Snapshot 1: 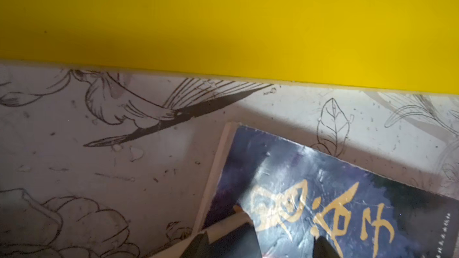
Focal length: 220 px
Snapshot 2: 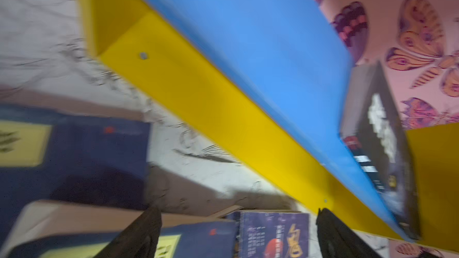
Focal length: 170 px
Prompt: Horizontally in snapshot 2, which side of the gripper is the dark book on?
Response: right

